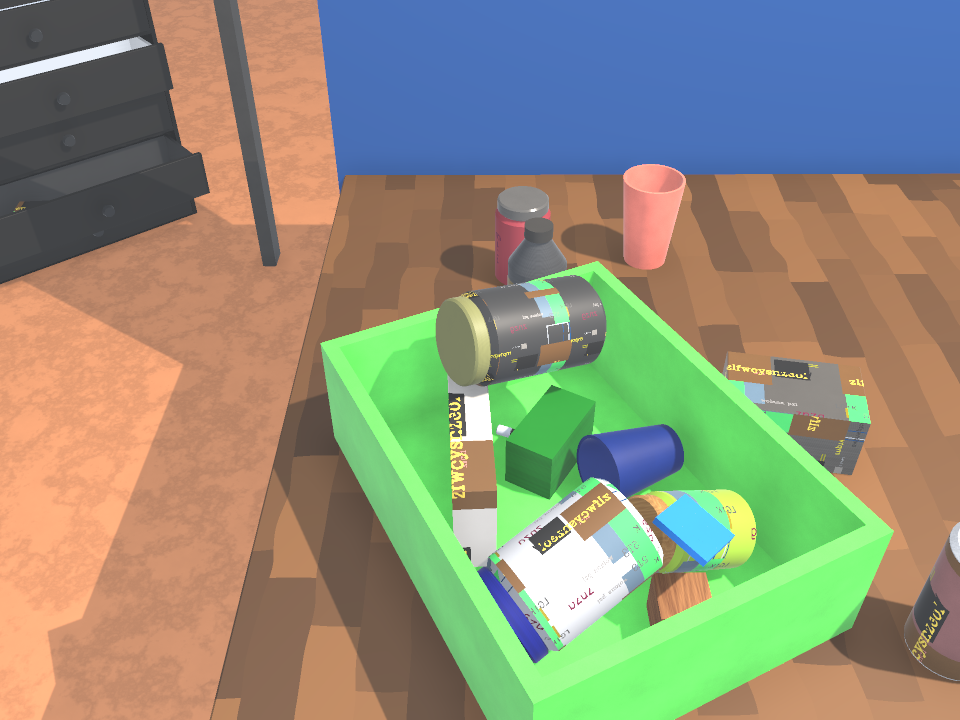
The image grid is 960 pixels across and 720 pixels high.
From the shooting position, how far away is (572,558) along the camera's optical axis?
0.642m

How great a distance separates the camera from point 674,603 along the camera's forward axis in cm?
70.0

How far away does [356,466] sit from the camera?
0.849m

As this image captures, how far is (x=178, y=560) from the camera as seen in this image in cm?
153.9

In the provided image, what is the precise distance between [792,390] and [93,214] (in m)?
1.737

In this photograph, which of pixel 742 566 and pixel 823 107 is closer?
pixel 742 566

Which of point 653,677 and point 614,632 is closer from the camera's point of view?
point 653,677

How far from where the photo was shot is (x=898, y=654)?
717 mm

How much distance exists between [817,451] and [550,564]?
13.67 inches

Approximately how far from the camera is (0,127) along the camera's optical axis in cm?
193.5

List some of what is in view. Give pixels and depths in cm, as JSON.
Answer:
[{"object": "jar", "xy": [520, 330], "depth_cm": 77.4}, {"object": "tile", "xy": [693, 529], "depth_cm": 68.7}]

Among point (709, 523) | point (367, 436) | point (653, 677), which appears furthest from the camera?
point (367, 436)

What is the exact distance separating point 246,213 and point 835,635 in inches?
79.67

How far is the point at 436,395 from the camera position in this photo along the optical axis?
0.922m

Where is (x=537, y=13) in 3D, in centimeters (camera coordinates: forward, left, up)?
(118.2, -7.5, 45.2)

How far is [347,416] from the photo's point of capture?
81.9 cm

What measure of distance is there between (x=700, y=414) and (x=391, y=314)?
40.4cm

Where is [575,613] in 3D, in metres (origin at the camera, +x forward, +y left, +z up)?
(0.641, -0.068, -0.179)
